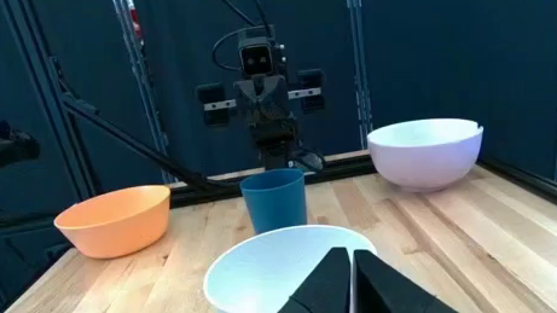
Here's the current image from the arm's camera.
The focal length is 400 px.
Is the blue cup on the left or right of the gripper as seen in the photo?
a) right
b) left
b)
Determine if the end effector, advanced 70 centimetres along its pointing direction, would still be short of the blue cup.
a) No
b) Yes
a)
